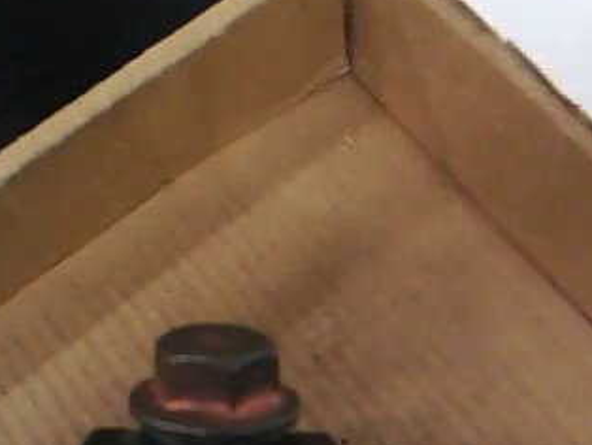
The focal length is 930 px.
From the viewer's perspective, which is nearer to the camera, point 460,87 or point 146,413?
point 146,413

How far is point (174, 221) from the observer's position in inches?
8.45

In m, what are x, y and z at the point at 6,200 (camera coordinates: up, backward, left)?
(0.004, -0.180, 0.057)

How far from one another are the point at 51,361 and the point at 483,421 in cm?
9.4

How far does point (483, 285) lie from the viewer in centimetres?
21.0

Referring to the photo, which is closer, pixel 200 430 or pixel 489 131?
pixel 200 430

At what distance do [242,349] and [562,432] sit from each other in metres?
0.112

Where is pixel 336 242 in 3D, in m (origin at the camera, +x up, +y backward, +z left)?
(-0.005, -0.214, -0.009)

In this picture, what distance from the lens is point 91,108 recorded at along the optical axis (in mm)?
182

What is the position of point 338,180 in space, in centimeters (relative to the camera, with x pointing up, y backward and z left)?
(1.0, -21.9, -1.0)

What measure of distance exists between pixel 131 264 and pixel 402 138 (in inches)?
2.76

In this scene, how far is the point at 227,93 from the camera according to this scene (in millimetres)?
205

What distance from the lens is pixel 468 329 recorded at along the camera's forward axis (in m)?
0.207

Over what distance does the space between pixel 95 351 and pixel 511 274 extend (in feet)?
0.306

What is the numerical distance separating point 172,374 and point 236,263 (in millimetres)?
104

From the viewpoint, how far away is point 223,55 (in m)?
0.194

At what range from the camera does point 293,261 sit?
0.212m

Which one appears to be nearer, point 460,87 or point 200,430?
point 200,430

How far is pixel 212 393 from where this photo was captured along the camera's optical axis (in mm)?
106

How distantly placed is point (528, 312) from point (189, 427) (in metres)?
0.122

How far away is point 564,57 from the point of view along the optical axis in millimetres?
233
